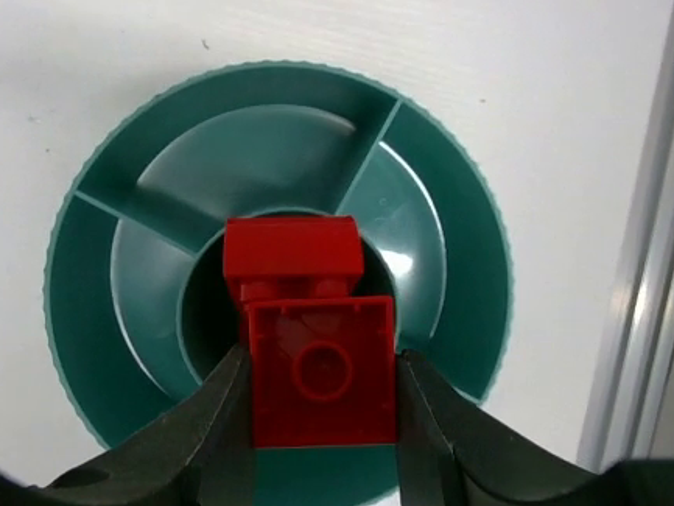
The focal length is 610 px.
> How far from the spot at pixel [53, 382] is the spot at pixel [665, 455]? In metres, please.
0.329 metres
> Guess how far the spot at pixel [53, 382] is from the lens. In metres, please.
0.279 metres
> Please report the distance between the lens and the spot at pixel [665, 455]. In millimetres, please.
343 millimetres
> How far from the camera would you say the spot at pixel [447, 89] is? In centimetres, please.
28.5 centimetres
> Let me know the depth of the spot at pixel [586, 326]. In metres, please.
0.306 metres
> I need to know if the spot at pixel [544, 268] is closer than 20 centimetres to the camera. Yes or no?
no
